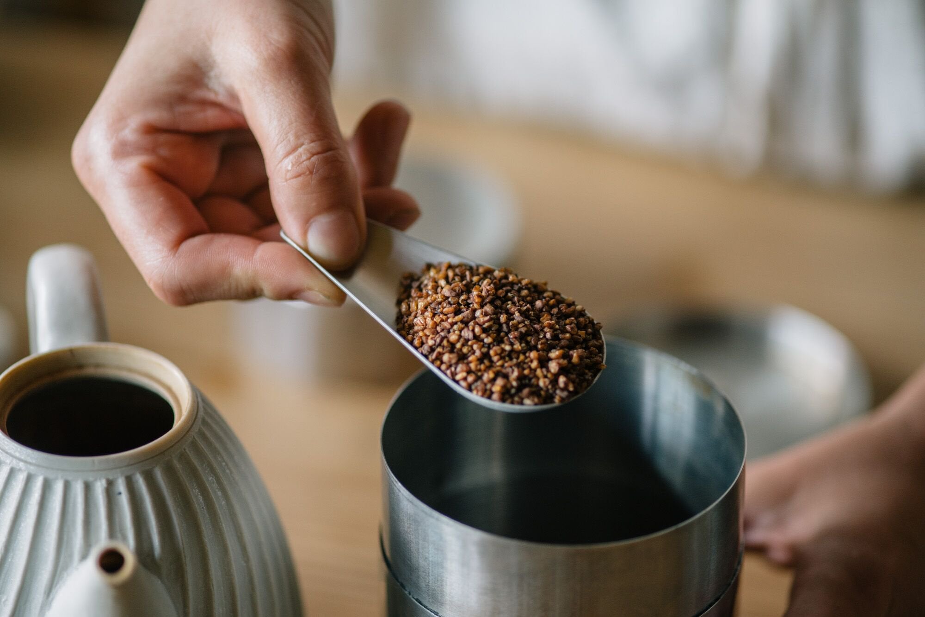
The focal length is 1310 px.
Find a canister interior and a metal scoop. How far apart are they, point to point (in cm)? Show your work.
Canister interior: at (570, 455), depth: about 36.0 cm
Metal scoop: at (385, 290), depth: about 35.2 cm
Offset across the image: about 6.8 cm
Depth offset = 36.0 - 35.2 = 0.8 cm
Distance = sqrt(offset across the image^2 + depth offset^2) = sqrt(6.8^2 + 0.8^2) = 6.8 cm
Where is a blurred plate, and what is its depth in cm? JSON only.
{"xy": [764, 366], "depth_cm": 54.3}
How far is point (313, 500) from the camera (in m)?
0.44
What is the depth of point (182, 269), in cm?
34.9
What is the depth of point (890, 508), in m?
0.39
